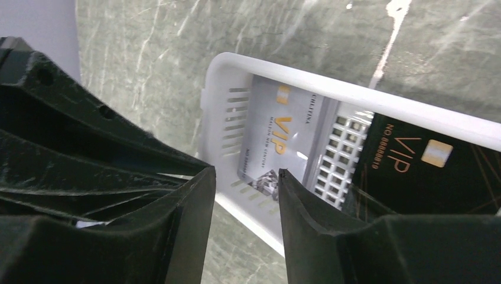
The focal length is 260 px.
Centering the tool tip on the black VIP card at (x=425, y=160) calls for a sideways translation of 9 cm right.
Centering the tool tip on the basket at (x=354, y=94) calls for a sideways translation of 5 cm right.
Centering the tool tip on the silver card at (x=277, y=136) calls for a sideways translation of 2 cm right.
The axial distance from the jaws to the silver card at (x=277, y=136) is 3 cm.
